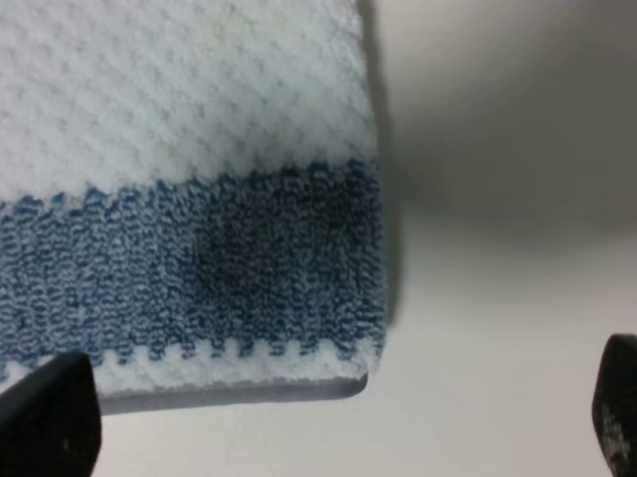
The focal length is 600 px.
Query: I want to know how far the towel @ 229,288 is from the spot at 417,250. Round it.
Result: Roughly 2 inches
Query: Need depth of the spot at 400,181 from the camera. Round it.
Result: Roughly 6 inches
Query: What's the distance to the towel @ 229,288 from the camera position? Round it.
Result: Roughly 6 inches
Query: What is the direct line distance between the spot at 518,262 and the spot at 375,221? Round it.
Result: Roughly 2 inches
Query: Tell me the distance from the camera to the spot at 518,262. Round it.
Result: Roughly 7 inches
